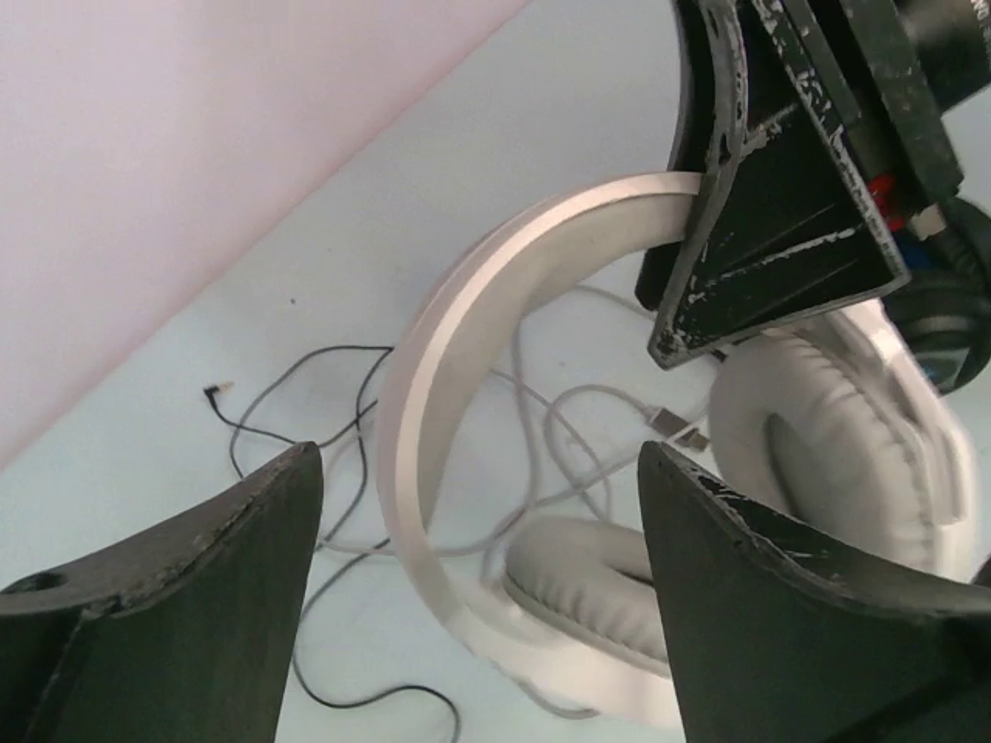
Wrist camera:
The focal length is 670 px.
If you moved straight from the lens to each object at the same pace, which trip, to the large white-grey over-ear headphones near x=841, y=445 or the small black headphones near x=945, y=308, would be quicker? the large white-grey over-ear headphones
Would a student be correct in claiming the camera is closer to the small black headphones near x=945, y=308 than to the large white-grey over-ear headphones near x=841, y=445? no
